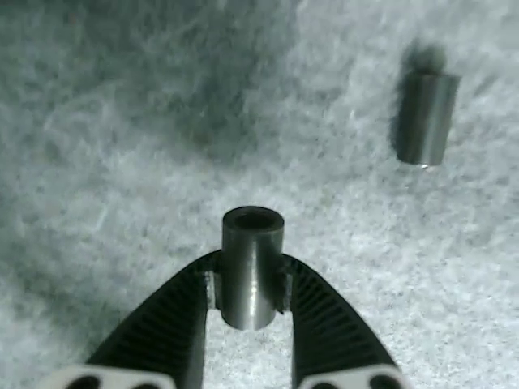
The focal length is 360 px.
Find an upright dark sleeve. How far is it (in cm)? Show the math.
Location: (253, 262)
Edge pixels: (244, 207), (251, 329)
Size in the image = √((251 − 244)² + (329 − 207)²) = 122 px
Actual size ≈ 3.7 cm
Distance from the camera = focal length × actual size / size in the image = 360 × 3.7 / 122 = 10.9 cm
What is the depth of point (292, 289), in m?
0.11
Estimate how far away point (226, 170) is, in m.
0.16
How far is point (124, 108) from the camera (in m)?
0.15
